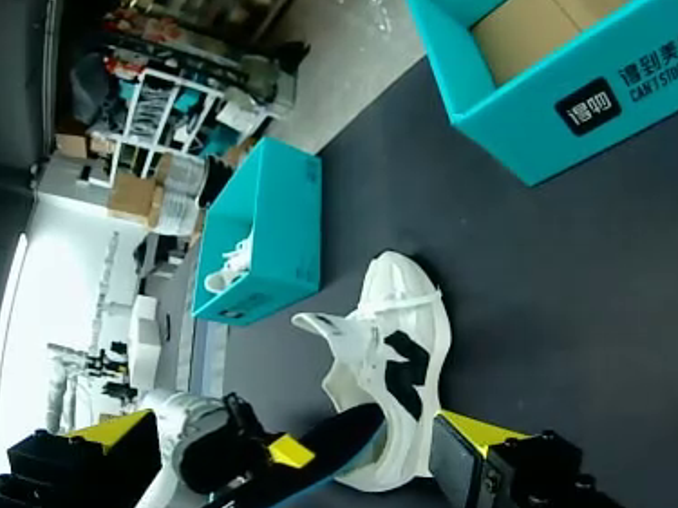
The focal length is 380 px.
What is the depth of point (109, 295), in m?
4.32
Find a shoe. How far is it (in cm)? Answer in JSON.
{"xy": [389, 348], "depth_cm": 39.5}
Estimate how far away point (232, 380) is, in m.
0.97
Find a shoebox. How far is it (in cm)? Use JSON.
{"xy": [268, 203], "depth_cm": 67.4}
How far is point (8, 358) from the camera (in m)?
3.70
